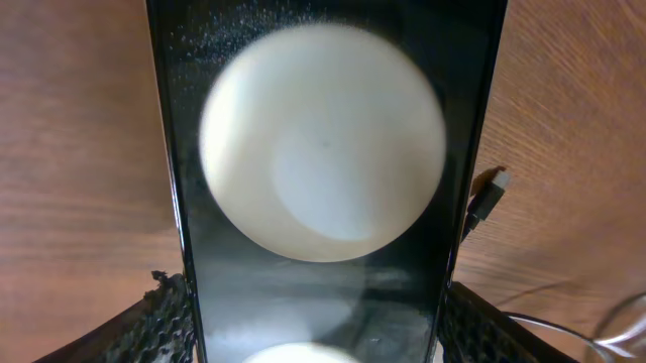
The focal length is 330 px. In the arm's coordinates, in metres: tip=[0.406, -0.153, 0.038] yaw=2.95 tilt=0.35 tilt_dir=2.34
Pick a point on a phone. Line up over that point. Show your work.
Phone: pixel (357, 306)
Going straight down, the gripper lands at: (320, 297)
Gap right in the picture ≈ 0.008 m
Gap up in the picture ≈ 0.005 m (measured in the arm's xy plane; from this camera angle, the point appears below the landing spot)
Picture right, in the arm's axes = (cos(yaw), sin(yaw)) = (cos(2.95), sin(2.95)) = (-0.982, 0.190)
Picture up, in the arm's axes = (-sin(yaw), cos(yaw)) = (-0.190, -0.982)
Move = gap right · picture right + gap up · picture up = 0.008 · (-0.982, 0.190) + 0.005 · (-0.190, -0.982) = (-0.009, -0.003) m
Goal = tip + move = (0.406, -0.153) + (-0.009, -0.003) = (0.397, -0.156) m
Length of the move = √((-0.009)² + (-0.003)²) = 0.009 m
Lined up before the move (within 0.02 m)? 0.009 < 0.02, so yes
